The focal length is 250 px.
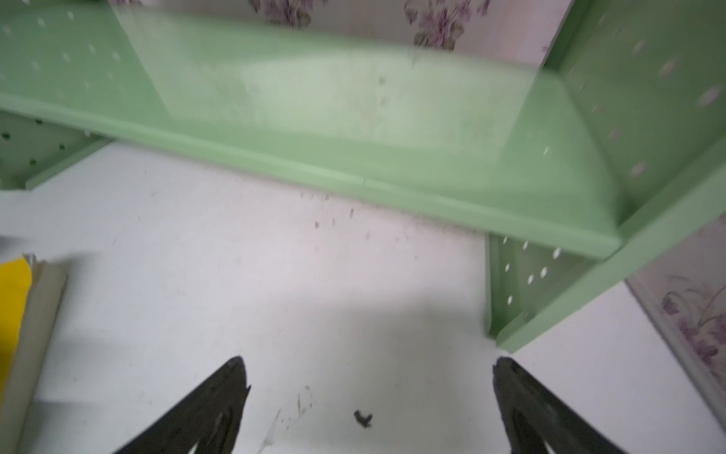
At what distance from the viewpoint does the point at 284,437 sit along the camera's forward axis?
0.502 feet

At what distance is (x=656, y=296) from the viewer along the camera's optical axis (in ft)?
0.702

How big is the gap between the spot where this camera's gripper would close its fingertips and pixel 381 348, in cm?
9.8

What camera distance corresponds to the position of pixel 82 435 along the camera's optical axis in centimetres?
15.0

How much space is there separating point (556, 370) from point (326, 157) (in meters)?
0.209

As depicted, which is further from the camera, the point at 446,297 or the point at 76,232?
the point at 76,232

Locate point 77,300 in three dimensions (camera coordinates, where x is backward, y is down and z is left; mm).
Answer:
(-199, 54, 225)

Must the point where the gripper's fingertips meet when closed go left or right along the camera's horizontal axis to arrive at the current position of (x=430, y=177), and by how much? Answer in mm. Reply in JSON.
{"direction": "right", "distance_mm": 28}

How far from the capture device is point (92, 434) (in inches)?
5.94

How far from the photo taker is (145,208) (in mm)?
262

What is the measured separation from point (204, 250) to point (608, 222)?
27.7 centimetres

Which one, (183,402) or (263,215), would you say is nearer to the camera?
(183,402)

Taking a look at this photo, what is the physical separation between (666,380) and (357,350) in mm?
220

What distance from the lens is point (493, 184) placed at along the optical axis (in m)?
0.110

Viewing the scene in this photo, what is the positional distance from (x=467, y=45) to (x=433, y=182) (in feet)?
1.258

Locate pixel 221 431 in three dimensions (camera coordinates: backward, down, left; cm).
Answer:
(-8.3, 6.3, 4.7)

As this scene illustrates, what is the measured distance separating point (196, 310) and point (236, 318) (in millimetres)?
34

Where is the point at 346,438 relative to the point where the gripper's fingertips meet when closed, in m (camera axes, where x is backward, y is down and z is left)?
(-0.059, 0.069, 0.012)

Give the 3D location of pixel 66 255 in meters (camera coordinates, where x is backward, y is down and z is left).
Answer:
(-0.224, 0.024, 0.263)

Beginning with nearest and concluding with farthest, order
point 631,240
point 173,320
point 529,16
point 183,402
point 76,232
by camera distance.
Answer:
point 183,402 < point 631,240 < point 173,320 < point 76,232 < point 529,16

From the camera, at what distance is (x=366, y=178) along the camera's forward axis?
109 millimetres

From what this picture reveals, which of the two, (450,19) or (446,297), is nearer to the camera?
(446,297)

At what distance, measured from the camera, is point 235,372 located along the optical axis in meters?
0.089

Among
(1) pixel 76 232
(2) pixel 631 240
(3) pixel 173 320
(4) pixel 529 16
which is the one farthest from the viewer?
(4) pixel 529 16

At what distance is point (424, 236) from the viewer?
9.93 inches

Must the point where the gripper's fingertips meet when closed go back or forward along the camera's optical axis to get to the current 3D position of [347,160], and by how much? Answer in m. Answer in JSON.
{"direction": "forward", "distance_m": 0.020}

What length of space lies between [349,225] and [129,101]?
17.6cm
